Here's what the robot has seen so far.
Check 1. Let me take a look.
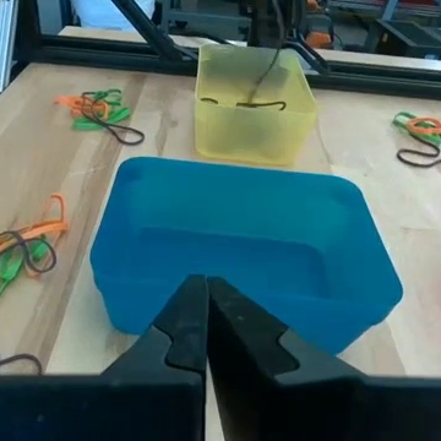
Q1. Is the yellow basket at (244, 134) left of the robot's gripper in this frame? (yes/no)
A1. No.

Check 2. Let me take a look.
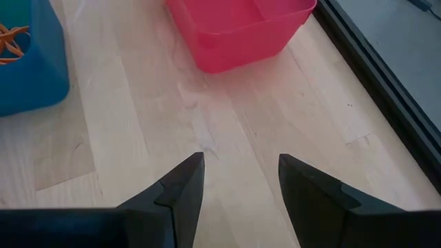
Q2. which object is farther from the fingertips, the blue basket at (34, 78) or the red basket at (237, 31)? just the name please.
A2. The blue basket.

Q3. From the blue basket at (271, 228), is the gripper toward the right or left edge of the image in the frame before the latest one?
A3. Left.

